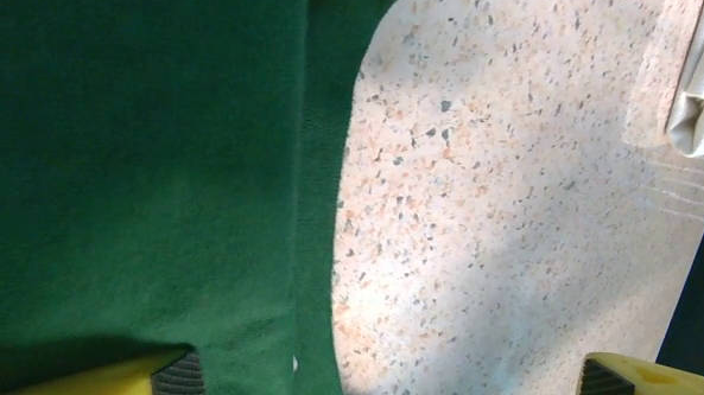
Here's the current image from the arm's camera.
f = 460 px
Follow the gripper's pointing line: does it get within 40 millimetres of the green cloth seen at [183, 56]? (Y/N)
N
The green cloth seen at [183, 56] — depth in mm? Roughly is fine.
Approximately 73 millimetres
